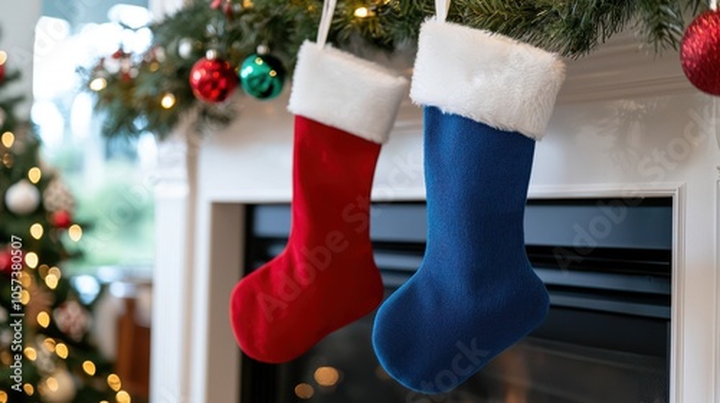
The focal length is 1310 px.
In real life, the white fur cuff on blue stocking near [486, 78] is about 0.2 m long.
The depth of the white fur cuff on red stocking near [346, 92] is 2.0 m.
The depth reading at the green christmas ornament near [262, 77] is 2.1 m.
